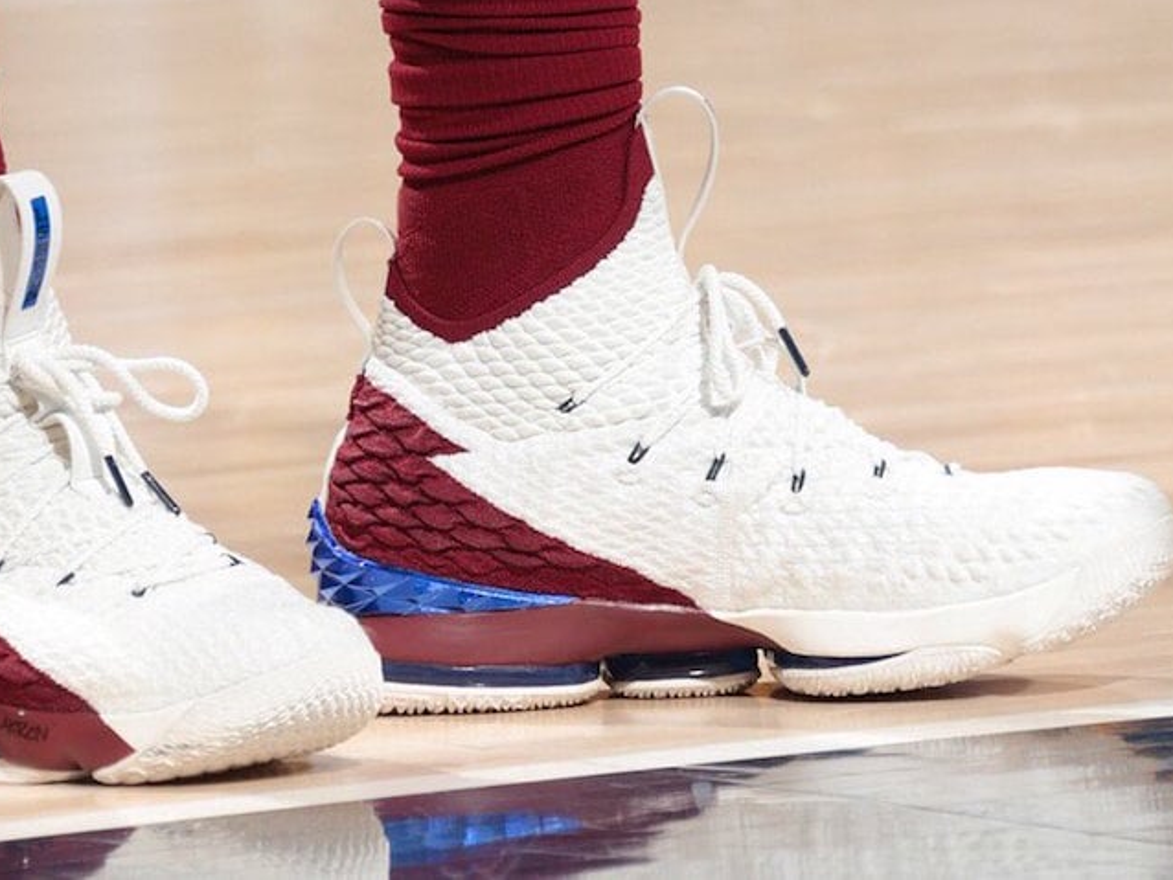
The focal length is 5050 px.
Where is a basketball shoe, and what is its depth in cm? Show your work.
Location: (684, 507)
Endpoints: (331, 471), (1162, 566)
Size in the image = √((1162 − 331)² + (566 − 471)²) = 836 px
Physical size ≈ 32.8 cm
Distance = focal length × physical size / size in the image = 5050 × 32.8 / 836 = 198.1 cm
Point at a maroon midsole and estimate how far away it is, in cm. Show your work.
Location: (554, 634)
Endpoints: (370, 638), (771, 642)
Size in the image = √((771 − 370)² + (642 − 638)²) = 401 px
Physical size ≈ 15.7 cm
Distance = focal length × physical size / size in the image = 5050 × 15.7 / 401 = 197.7 cm
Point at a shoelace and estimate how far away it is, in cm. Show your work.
Location: (100, 408)
Endpoints: (11, 357), (175, 506)
Size in the image = √((175 − 11)² + (506 − 357)²) = 222 px
Physical size ≈ 8.5 cm
Distance = focal length × physical size / size in the image = 5050 × 8.5 / 222 = 193.4 cm
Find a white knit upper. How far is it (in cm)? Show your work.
Location: (745, 417)
Endpoints: (375, 340), (1164, 517)
Size in the image = √((1164 − 375)² + (517 − 340)²) = 809 px
Physical size ≈ 31.6 cm
Distance = focal length × physical size / size in the image = 5050 × 31.6 / 809 = 197.3 cm
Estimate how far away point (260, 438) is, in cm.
248.9
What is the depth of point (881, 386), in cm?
253.7
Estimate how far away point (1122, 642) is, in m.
2.03
